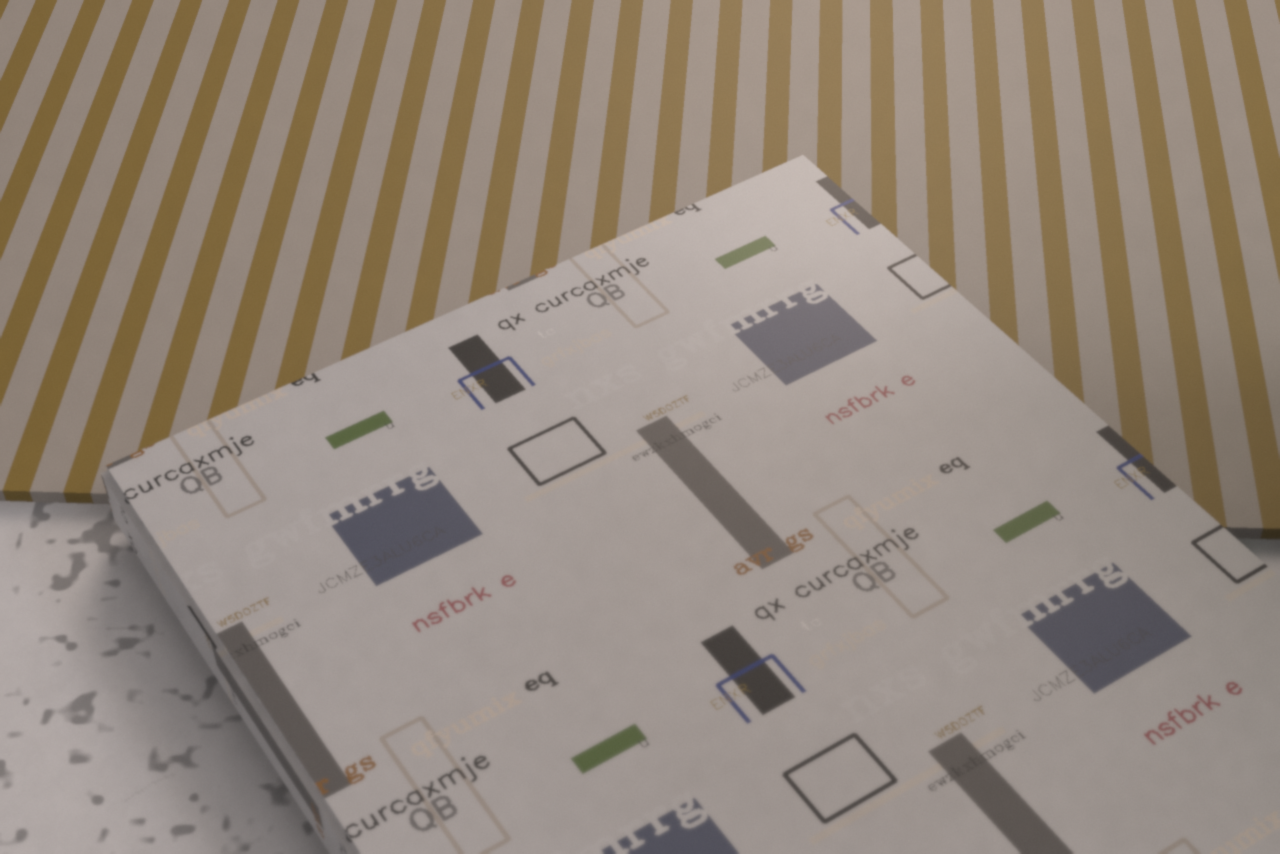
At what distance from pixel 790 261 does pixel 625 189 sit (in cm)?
4.1

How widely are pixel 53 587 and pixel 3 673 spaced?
0.050 feet

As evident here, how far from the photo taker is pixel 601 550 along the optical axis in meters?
0.288

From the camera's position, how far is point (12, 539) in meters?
0.310

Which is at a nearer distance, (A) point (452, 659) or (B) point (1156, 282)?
(A) point (452, 659)

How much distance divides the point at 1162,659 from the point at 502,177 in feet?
0.461

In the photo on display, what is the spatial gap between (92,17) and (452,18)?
6.5 centimetres

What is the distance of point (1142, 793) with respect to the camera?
0.259 m

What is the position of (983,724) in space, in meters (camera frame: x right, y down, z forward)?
(0.042, 0.036, 0.266)

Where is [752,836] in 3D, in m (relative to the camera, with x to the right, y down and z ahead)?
(0.013, 0.048, 0.256)

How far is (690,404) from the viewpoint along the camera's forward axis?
0.306 meters

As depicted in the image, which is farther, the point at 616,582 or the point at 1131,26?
the point at 1131,26

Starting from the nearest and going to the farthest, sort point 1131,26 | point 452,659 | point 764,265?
point 452,659
point 764,265
point 1131,26

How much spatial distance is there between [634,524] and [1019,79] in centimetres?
12.7

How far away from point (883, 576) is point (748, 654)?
22mm

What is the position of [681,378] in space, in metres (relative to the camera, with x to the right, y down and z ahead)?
(0.006, -0.007, 0.309)

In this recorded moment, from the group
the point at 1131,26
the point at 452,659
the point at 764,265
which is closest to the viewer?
the point at 452,659

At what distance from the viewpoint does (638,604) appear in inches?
11.07

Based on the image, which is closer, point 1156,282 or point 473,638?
point 473,638

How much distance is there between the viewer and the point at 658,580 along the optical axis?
28.4cm

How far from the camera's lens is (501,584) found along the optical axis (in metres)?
0.284

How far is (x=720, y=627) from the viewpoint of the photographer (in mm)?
278

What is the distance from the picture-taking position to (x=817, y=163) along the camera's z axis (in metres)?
0.358
